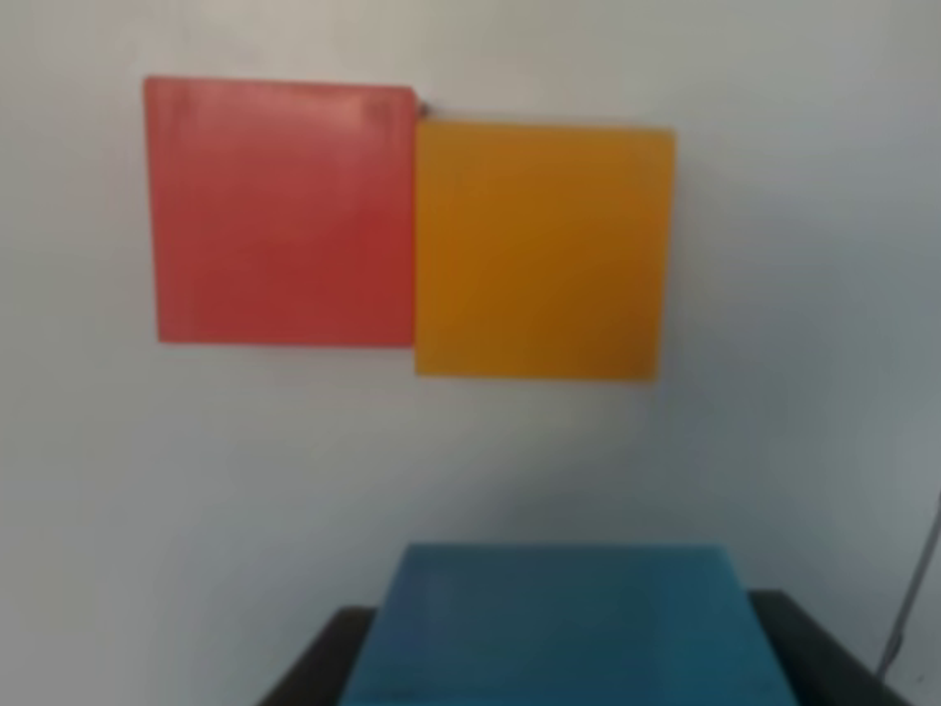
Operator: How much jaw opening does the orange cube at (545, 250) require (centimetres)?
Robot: 4.0 centimetres wide.
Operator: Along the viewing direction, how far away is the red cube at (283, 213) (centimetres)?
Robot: About 15.5 centimetres.
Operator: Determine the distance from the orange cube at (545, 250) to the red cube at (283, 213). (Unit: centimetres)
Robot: Somewhere around 4.1 centimetres.
